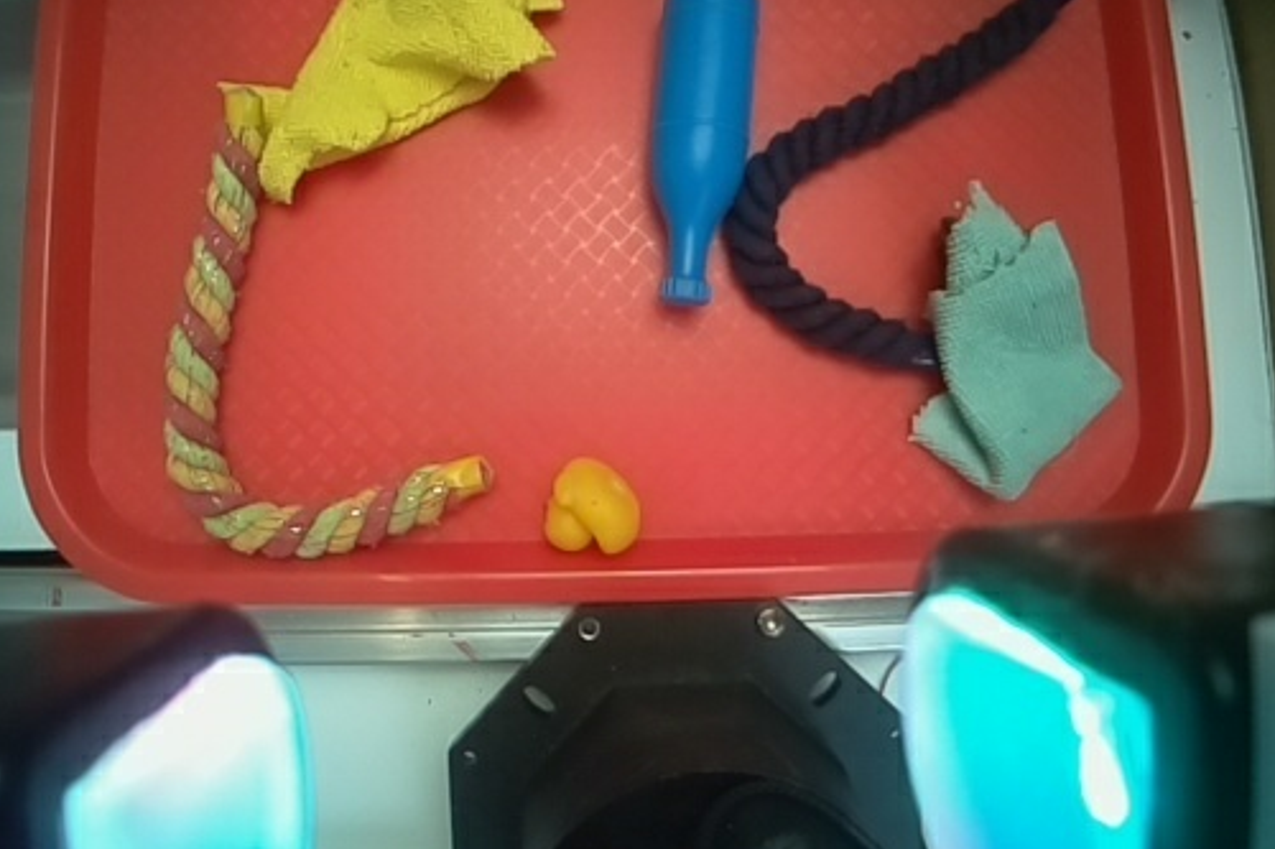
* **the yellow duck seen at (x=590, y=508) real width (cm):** 3
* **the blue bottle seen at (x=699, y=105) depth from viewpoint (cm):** 26
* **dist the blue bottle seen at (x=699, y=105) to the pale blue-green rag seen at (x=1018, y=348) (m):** 0.13
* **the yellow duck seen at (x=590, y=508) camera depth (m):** 0.26
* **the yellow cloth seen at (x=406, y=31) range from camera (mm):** 271
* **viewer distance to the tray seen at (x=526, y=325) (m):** 0.28
